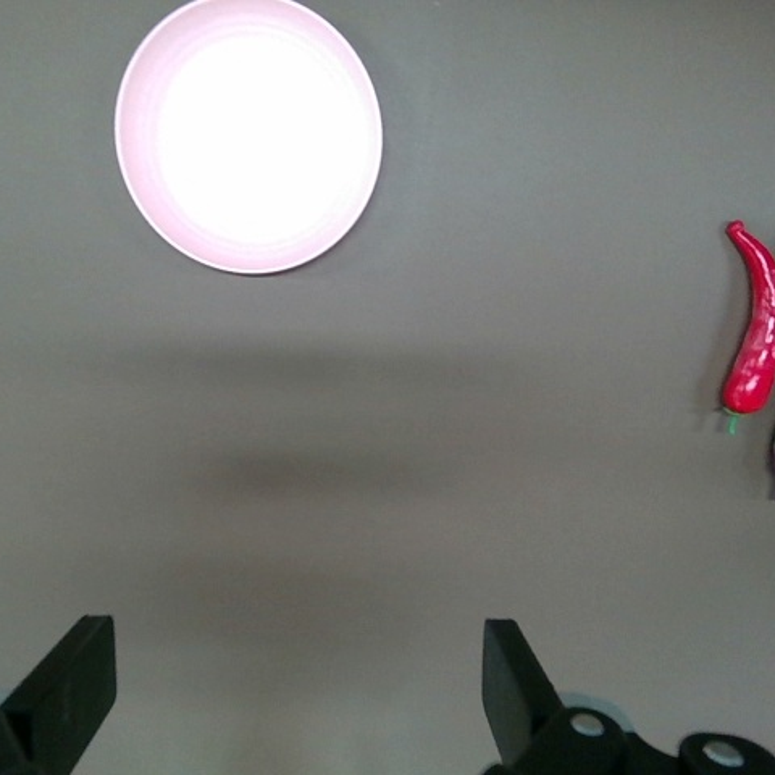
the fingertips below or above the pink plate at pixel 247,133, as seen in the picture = below
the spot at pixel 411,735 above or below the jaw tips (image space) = below
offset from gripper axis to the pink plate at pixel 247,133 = left: 6.2 cm and up: 23.5 cm
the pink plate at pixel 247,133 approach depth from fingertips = 33.9 cm
